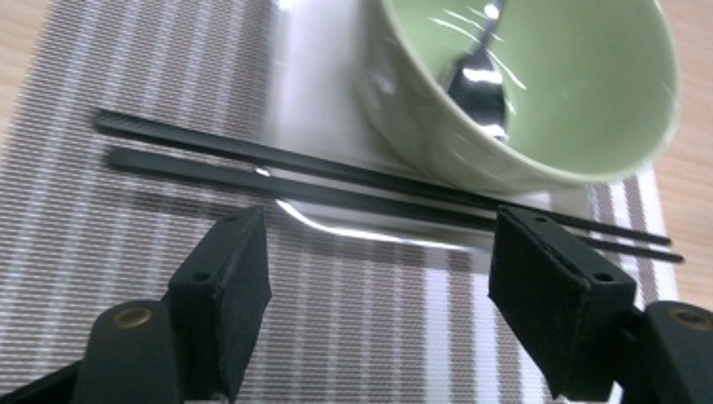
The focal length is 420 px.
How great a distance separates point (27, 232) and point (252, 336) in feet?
0.303

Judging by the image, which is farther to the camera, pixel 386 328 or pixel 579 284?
pixel 386 328

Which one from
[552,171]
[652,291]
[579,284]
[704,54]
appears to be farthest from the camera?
[704,54]

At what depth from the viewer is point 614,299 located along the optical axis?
7.0cm

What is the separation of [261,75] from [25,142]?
0.086m

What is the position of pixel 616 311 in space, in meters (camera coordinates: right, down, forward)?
(0.043, 0.018, 0.070)

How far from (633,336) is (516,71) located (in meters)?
0.157

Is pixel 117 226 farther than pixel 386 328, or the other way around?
pixel 386 328

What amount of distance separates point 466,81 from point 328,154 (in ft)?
0.204

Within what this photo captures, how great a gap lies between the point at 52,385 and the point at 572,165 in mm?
162

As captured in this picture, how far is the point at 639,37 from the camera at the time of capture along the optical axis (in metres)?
0.165

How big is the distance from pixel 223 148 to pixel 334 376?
92 millimetres

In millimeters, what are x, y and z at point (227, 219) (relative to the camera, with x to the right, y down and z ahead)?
(-29, 4, 91)

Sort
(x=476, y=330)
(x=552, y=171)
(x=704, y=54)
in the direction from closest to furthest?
(x=552, y=171) < (x=476, y=330) < (x=704, y=54)

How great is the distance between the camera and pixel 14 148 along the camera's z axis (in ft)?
0.424

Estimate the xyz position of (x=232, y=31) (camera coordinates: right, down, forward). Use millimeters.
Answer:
(-51, -70, 170)

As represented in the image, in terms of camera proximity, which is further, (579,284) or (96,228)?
(96,228)

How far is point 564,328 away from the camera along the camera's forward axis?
75 mm

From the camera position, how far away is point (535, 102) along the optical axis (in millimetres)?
192

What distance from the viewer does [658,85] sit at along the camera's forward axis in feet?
0.513

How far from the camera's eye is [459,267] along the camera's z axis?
7.01 inches

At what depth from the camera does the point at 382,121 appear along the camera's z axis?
0.156 metres

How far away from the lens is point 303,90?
17.2 cm
